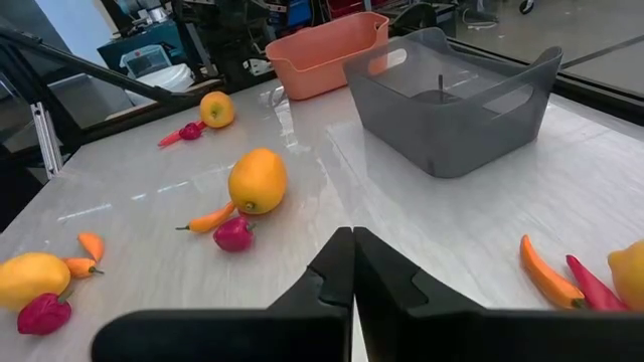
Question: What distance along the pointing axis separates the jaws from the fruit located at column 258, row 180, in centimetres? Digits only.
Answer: 19.2

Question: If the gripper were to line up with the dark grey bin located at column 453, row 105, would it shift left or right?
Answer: right

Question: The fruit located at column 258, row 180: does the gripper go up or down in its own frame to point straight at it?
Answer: down

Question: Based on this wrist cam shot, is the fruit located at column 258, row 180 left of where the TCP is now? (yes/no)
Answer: Yes.

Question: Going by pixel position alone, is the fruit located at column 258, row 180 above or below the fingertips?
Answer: Above.

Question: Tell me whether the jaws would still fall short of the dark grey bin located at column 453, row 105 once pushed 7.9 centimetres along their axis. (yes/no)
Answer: Yes.

